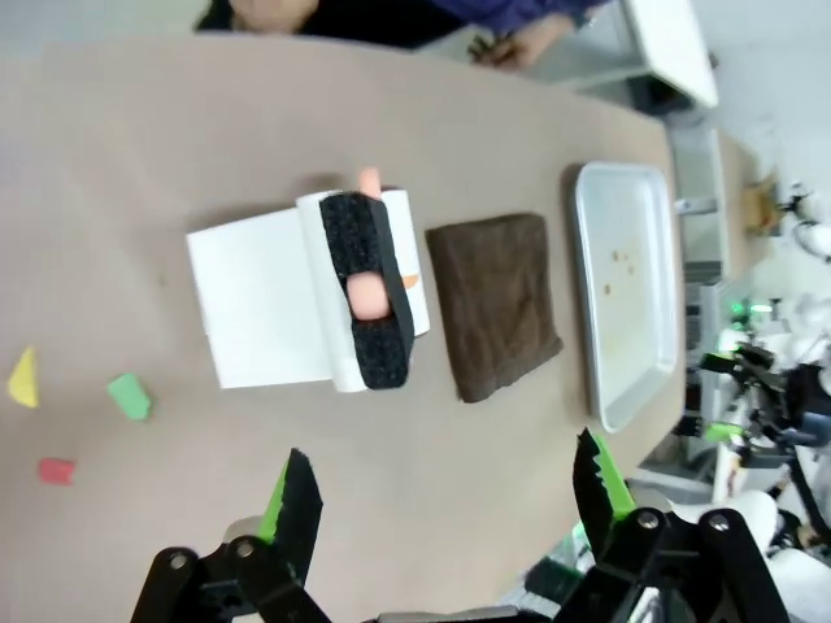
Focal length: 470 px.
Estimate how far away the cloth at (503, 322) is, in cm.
46.7
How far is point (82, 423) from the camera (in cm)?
22.7
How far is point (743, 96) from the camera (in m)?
2.638
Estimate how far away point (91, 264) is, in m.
0.227
